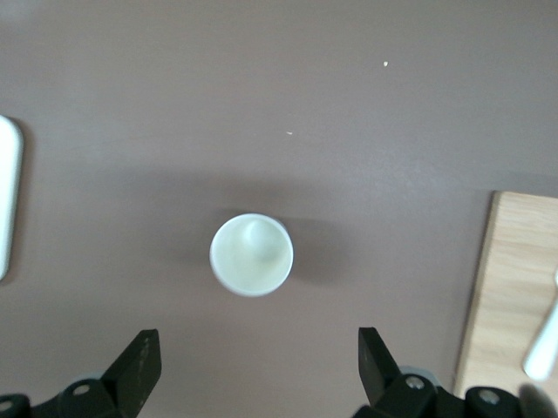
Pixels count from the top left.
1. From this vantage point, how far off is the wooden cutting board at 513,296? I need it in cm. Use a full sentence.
Along the camera's viewing axis, the wooden cutting board at 513,296 is 35.1 cm out.
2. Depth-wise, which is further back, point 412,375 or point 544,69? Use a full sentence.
Of point 412,375 and point 544,69, the one with the larger depth is point 544,69.
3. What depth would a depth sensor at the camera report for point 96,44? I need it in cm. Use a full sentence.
The distance from the camera to point 96,44 comes out to 39.2 cm.
